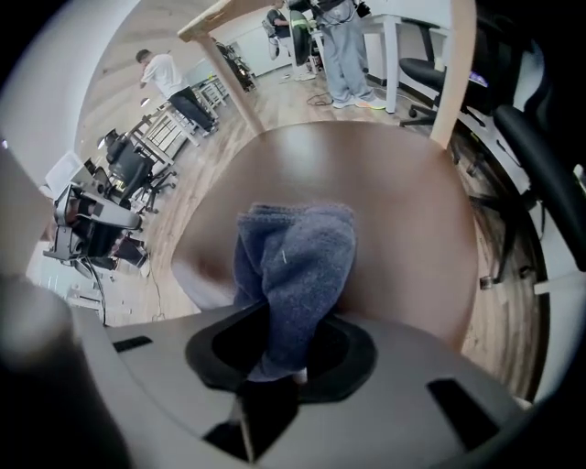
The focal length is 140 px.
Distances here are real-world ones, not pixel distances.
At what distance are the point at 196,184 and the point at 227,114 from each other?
6.397ft

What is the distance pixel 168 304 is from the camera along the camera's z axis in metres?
0.722

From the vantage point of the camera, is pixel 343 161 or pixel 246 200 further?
pixel 246 200

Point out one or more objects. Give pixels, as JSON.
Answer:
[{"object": "cloth", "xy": [298, 260]}, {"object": "seat", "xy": [413, 212]}]

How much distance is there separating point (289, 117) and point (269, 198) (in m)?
1.385

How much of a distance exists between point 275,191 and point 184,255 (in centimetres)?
16.3

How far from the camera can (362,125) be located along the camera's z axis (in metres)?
0.167

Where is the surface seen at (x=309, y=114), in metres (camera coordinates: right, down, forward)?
(0.186, -1.049, 0.990)

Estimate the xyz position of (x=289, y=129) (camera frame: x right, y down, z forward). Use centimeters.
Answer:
(0.3, -19.4, 22.1)

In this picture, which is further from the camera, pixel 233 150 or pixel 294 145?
pixel 233 150

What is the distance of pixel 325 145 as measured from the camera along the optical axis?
0.173 meters

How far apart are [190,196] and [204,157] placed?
0.638 meters

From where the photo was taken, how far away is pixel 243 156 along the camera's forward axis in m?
0.236

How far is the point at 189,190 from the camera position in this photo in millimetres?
1173

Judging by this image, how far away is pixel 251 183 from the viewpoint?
0.189 metres

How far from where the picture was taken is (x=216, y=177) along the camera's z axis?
1.059m

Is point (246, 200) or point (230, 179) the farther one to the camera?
point (230, 179)

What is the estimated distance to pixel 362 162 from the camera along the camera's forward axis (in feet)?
0.468
